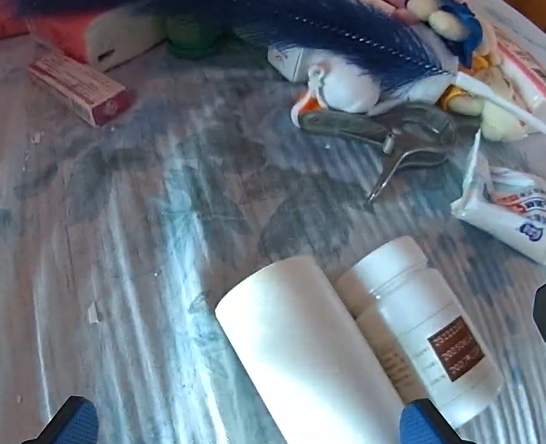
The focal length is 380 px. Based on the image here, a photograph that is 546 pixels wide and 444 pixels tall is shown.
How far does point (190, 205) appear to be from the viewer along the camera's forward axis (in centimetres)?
19.5

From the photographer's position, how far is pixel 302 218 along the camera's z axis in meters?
0.20

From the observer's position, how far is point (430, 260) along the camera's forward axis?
200 mm

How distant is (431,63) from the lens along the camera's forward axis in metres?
0.22

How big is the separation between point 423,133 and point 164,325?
0.725ft

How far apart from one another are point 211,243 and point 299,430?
0.327 ft

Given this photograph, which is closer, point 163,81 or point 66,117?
point 66,117

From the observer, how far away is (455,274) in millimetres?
198

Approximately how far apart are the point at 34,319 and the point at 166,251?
0.07m

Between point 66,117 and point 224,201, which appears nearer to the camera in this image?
point 224,201

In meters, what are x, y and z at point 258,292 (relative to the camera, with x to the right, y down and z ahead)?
(-0.005, 0.025, 0.133)

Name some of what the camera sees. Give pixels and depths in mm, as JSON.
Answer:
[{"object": "plain white roll", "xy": [318, 394], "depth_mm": 116}]

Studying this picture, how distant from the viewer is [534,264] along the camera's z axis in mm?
214

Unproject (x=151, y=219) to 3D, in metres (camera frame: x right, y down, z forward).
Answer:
(-0.062, -0.002, 0.188)

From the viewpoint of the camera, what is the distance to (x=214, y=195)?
0.658ft

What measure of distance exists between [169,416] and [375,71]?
8.70 inches

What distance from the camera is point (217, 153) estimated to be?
21.8 cm

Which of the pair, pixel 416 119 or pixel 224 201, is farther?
pixel 416 119
